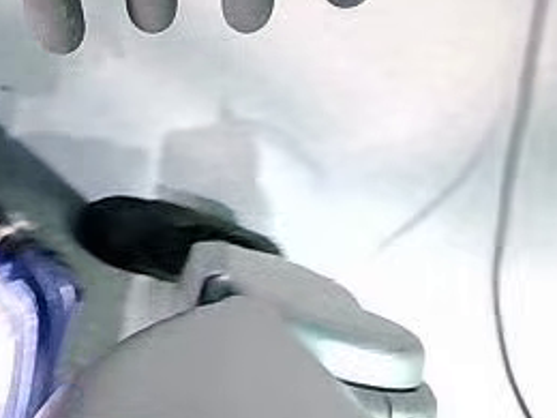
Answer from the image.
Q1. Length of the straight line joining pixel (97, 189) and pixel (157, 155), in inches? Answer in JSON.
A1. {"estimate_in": 2.7}

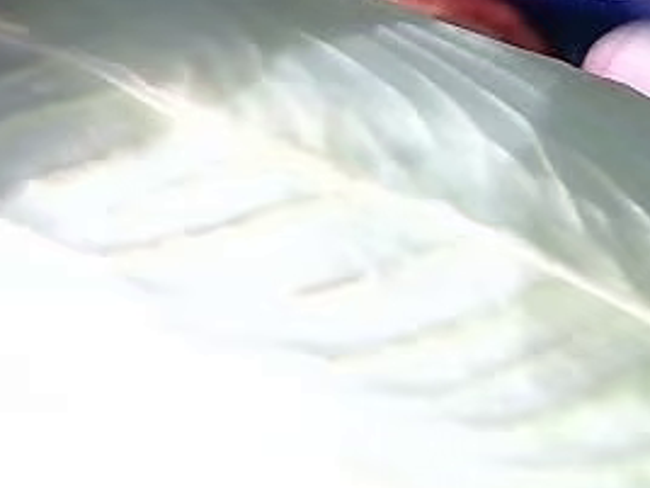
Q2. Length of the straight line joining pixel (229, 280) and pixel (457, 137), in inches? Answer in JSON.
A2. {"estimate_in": 1.4}

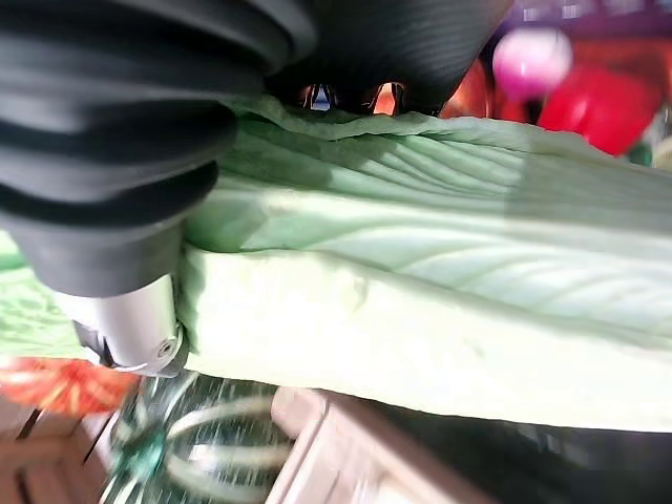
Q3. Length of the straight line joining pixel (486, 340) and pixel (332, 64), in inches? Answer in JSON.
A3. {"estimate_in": 3.1}

